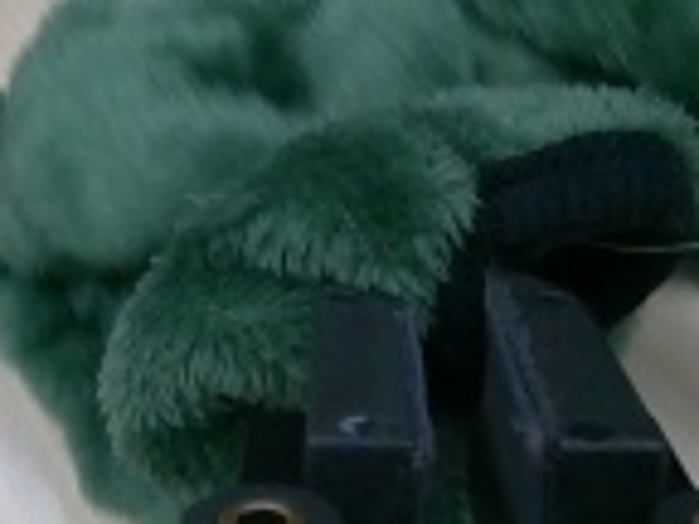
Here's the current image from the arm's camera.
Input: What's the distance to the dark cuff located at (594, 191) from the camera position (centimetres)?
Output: About 10.6 cm
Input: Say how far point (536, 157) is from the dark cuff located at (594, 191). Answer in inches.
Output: About 0.3 in
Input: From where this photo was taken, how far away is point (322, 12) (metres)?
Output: About 0.177 m
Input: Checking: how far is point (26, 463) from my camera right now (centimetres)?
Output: About 17.7 cm
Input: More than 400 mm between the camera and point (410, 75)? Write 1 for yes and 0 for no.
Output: 0
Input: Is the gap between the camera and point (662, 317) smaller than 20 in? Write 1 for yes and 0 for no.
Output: 1
